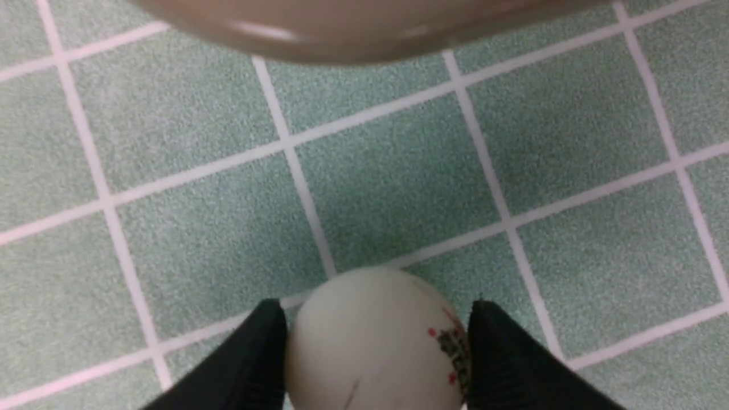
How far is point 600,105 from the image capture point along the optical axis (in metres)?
0.139

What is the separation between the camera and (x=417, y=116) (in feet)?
0.448

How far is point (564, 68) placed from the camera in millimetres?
139

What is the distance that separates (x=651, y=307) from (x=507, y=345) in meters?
0.065

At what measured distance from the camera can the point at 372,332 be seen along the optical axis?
3.73 inches

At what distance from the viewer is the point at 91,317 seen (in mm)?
129

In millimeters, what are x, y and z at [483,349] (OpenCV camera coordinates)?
(23, 28, 104)

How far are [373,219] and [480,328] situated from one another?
4.2 centimetres

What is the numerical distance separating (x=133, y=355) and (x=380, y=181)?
0.249 feet

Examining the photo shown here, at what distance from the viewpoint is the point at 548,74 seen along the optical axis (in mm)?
139

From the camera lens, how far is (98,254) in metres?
0.130

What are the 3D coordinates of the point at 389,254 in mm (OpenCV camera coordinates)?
(6, 11, 134)

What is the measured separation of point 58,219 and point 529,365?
0.382ft

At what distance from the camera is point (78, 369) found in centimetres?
12.8

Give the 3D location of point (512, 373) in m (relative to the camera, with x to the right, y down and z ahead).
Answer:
(0.025, 0.028, 0.088)

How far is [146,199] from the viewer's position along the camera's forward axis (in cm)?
13.2

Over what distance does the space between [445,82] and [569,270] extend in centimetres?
5.9

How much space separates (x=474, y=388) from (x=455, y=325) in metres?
0.019
